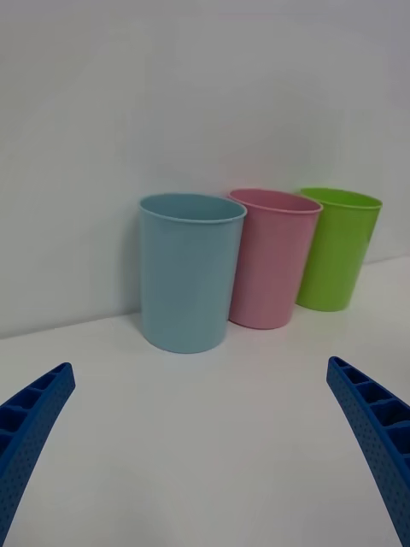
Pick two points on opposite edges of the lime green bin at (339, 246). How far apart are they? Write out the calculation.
Actual size ≈ 25.8 cm
Edges: (338, 310), (340, 190)
Size in pixels = sqrt((340 - 338)^2 + (310 - 190)^2) = 120 px
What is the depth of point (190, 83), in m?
0.52
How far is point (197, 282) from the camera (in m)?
0.48
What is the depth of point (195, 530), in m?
0.31
